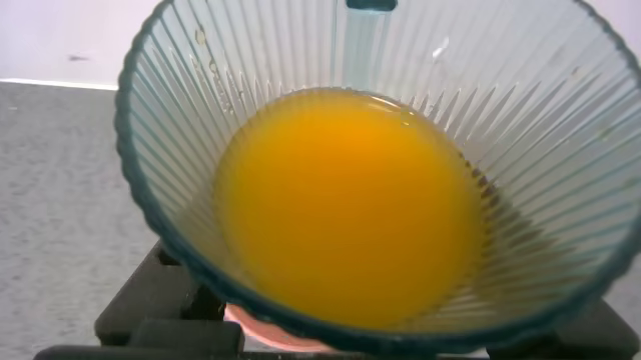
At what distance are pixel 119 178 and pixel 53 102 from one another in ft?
0.467

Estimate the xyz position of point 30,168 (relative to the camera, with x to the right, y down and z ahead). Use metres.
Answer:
(-0.289, -0.015, 0.323)

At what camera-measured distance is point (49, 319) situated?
0.833 ft

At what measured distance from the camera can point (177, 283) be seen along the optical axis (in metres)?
0.075

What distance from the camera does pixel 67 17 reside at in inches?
12.54

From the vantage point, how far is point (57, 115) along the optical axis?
36.1 cm

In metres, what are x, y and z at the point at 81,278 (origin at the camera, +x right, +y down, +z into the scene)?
(-0.201, 0.081, 0.273)

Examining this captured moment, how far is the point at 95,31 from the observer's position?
1.085ft

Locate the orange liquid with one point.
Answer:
(346, 204)

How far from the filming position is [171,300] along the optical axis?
71mm

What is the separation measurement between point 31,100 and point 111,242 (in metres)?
0.219

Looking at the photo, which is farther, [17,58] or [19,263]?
[17,58]

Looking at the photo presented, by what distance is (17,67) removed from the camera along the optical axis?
0.364 m

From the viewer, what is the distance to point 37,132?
346 mm

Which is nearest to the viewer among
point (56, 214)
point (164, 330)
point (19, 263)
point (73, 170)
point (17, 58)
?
point (164, 330)

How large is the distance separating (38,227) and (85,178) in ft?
0.192

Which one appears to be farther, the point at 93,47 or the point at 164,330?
the point at 93,47
